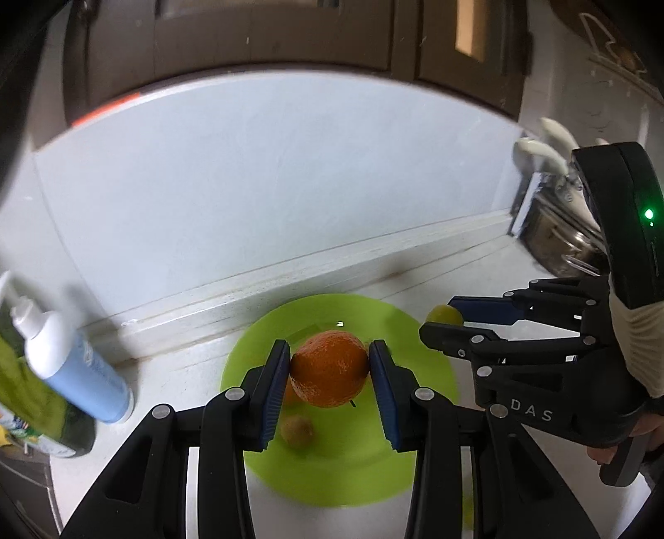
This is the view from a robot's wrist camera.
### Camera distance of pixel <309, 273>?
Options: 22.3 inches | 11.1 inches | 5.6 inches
11.1 inches

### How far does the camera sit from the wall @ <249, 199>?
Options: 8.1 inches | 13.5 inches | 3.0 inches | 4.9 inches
8.1 inches

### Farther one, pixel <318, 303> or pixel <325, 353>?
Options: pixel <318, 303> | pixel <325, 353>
pixel <318, 303>

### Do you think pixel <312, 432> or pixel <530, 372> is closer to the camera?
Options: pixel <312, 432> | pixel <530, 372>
pixel <530, 372>

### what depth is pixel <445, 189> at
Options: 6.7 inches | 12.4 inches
12.4 inches

